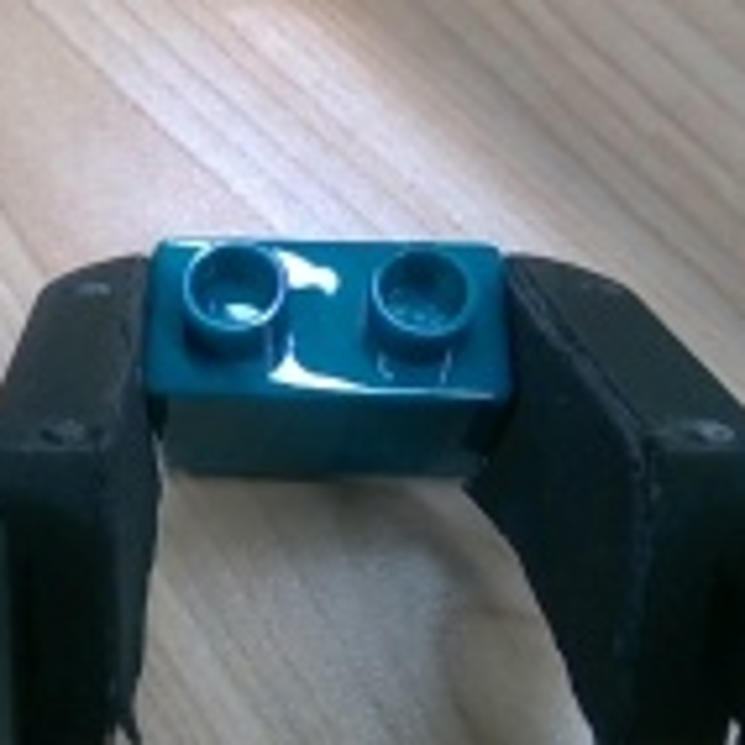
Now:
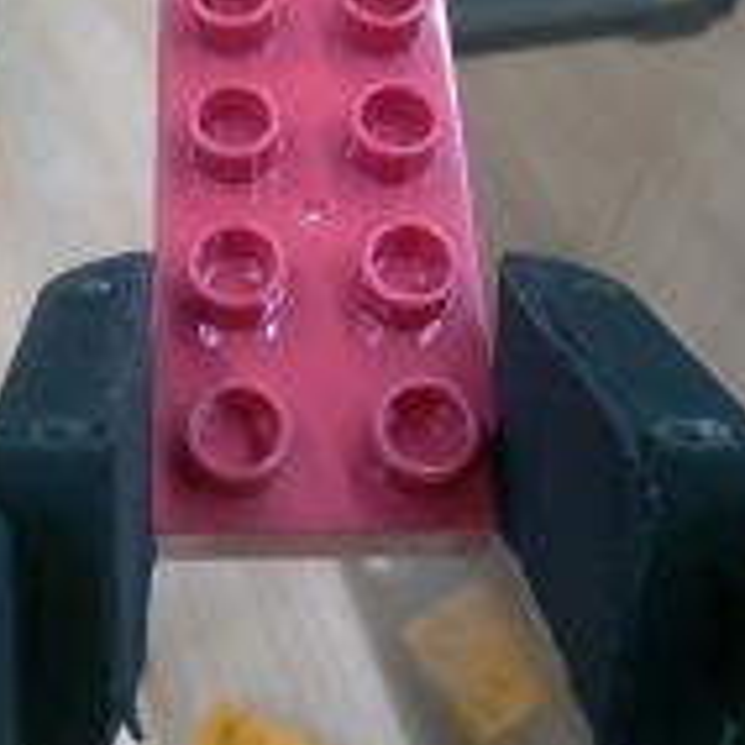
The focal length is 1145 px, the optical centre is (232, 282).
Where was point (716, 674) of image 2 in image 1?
on the gripper
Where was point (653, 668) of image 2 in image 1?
on the gripper
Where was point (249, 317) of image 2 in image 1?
moved
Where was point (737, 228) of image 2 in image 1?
out of view
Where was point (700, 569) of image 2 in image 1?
on the gripper
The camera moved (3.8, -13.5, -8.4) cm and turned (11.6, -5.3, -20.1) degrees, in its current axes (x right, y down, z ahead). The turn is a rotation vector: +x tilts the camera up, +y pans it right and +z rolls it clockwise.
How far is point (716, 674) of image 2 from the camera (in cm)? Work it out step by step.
In image 1: it moves with the camera, so can't triangulate
Depth by eye ≈ 7.5 cm
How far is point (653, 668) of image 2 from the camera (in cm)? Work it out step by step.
In image 1: it moves with the camera, so can't triangulate
Depth by eye ≈ 7.5 cm
